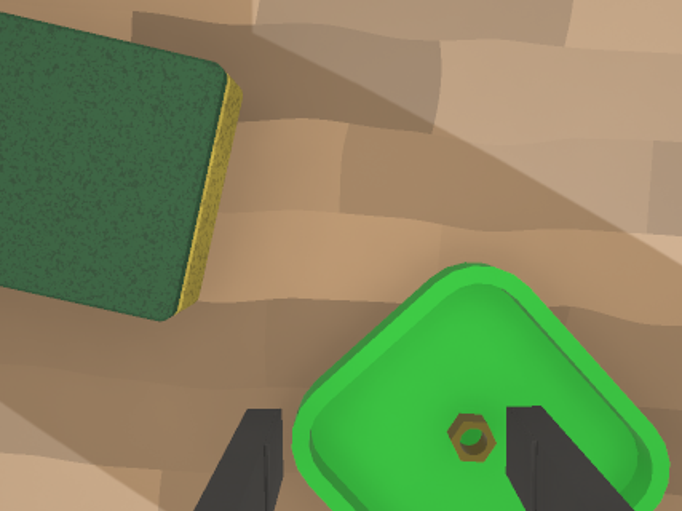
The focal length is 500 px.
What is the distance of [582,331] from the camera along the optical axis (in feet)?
0.54

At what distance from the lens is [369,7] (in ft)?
0.52

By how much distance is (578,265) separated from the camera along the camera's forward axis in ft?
0.54

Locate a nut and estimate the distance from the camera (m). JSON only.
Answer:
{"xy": [479, 446], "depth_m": 0.164}

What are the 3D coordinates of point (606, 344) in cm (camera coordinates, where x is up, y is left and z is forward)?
(-3.0, -8.9, 16.6)

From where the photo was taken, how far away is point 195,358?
0.17 metres

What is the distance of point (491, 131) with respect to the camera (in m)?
0.16

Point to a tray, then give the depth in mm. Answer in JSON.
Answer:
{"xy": [412, 455], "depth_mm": 168}

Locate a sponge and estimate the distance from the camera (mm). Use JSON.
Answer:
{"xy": [32, 152], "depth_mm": 137}

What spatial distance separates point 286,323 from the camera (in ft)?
0.55

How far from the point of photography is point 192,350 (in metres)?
0.17

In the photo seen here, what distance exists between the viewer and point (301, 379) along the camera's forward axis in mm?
169

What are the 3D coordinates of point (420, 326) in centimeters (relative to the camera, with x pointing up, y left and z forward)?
(-2.3, -2.6, 16.4)
